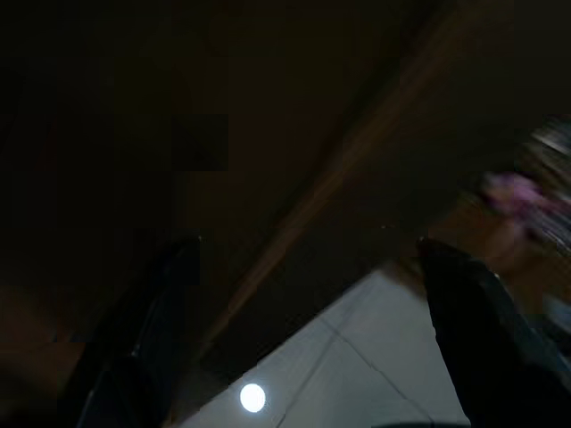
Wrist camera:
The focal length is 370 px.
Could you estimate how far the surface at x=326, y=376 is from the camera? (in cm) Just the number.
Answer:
89.1
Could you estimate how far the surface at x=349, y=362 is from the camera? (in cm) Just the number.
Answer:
93.8
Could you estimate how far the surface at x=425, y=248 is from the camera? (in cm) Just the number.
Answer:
9.6
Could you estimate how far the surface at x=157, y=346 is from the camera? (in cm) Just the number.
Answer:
7.3
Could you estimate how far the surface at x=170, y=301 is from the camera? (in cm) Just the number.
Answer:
8.2
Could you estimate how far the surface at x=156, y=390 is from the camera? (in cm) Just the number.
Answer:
7.3
